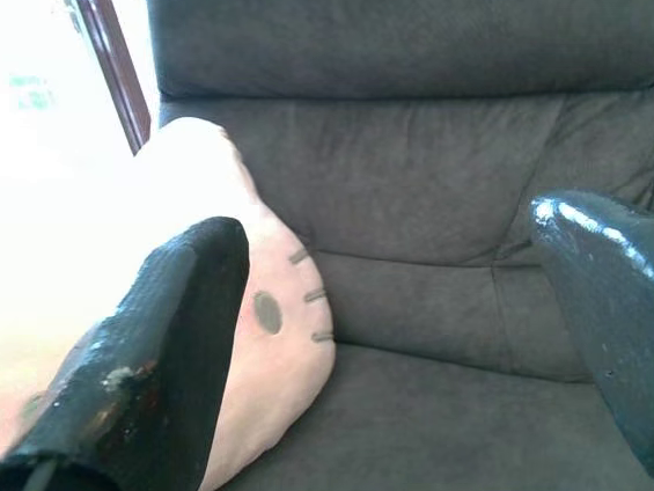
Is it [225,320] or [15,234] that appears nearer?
[225,320]

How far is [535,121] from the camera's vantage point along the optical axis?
0.484 metres

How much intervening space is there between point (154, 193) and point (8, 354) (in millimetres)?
180

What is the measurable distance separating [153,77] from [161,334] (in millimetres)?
727

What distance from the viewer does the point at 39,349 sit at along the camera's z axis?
0.324 meters

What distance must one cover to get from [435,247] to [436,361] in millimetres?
138

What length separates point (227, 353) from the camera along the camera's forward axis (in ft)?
0.290

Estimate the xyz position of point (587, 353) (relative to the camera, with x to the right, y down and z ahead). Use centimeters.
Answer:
(4.7, 2.0, 8.4)

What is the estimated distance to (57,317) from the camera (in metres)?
0.335

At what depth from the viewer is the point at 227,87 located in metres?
0.622

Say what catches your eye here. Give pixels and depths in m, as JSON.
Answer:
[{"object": "pillow", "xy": [279, 364], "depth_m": 0.442}]

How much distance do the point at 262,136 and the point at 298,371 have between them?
0.305 metres

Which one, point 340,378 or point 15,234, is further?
point 340,378

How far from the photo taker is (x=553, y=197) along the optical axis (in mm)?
94

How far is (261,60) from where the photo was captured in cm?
57.4

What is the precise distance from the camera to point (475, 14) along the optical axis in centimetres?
45.3

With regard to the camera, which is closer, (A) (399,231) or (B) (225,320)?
(B) (225,320)

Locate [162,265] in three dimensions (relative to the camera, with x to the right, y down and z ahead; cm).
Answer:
(-2.5, 0.3, 7.1)
